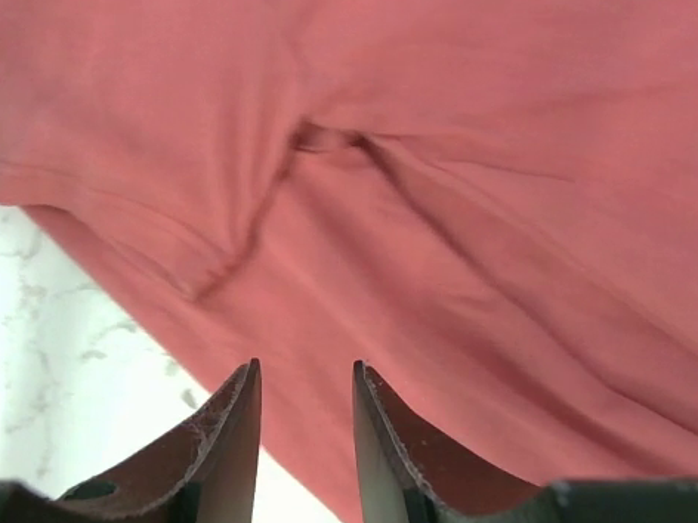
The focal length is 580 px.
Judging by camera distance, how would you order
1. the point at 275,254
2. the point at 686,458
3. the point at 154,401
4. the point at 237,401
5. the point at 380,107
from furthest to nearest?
the point at 154,401 → the point at 275,254 → the point at 380,107 → the point at 686,458 → the point at 237,401

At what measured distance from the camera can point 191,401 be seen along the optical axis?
0.25 meters

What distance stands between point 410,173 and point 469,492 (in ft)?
0.51

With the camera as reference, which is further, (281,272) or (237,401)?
(281,272)

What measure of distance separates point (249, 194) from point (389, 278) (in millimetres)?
64

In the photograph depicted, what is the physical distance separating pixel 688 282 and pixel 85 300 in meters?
0.25

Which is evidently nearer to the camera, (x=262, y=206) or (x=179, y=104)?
(x=262, y=206)

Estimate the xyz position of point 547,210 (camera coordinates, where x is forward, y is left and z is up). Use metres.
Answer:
(0.197, -0.066, 0.017)

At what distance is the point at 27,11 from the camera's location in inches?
11.07

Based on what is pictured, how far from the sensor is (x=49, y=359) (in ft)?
0.93

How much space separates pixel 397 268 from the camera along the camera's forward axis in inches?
8.47

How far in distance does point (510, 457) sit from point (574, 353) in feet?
0.14

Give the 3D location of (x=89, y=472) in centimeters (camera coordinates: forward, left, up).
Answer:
(27.2, 12.9, -10.4)

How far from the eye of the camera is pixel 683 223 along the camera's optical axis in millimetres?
185

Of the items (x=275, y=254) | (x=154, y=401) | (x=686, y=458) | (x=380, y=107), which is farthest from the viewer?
(x=154, y=401)

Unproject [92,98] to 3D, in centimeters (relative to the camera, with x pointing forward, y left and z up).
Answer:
(26.4, 11.9, 7.6)

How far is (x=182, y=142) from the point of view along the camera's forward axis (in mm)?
247

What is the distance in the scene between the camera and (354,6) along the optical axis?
22.7cm

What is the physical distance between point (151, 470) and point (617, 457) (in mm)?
161

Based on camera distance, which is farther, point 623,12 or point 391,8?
point 391,8

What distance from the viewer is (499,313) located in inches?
7.99

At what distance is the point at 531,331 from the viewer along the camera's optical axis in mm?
199

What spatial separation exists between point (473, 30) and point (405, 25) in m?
0.03
